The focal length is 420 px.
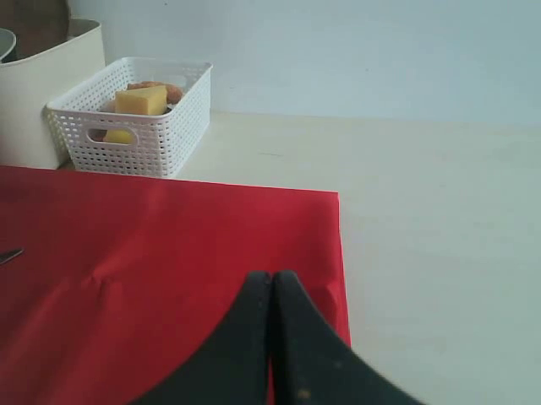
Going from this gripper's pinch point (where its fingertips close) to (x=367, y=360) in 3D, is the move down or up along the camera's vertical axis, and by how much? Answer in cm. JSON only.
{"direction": "down", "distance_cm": 9.4}

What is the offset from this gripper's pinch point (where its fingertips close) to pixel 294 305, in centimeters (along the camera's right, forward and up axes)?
(0.4, -2.6, 0.7)

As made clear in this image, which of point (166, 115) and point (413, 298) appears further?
point (166, 115)

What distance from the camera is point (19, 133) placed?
48.4cm

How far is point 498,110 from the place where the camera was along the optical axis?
64.1 cm

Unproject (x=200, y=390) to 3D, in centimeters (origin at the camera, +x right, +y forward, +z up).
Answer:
(-1.0, 6.4, -3.1)

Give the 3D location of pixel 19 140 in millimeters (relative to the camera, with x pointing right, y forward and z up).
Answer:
(-290, 489, 53)

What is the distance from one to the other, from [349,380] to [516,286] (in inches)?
14.61

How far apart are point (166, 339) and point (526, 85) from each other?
60.2cm

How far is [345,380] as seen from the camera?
67mm

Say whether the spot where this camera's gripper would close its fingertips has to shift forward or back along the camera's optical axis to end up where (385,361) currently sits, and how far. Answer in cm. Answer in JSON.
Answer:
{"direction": "forward", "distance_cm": 18.7}

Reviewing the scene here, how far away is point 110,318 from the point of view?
0.329 metres

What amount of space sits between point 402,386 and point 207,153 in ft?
1.243

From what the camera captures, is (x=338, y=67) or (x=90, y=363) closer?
(x=90, y=363)

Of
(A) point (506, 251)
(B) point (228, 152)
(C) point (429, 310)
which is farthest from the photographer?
(B) point (228, 152)

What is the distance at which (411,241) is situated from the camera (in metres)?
0.420

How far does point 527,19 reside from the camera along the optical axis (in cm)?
56.4

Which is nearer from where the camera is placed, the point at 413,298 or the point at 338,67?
the point at 413,298

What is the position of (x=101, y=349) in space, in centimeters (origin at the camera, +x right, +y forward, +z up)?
(-12.2, 30.6, -11.9)

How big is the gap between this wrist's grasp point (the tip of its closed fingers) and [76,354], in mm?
247

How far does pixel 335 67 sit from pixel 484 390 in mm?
472

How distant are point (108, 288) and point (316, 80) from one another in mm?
440

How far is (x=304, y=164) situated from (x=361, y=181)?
0.080 metres

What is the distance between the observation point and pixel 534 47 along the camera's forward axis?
583mm

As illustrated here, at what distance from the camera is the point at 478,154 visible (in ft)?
1.883

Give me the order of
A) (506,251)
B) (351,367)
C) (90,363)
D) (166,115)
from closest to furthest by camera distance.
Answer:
1. (351,367)
2. (90,363)
3. (506,251)
4. (166,115)

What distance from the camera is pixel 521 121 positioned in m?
0.647
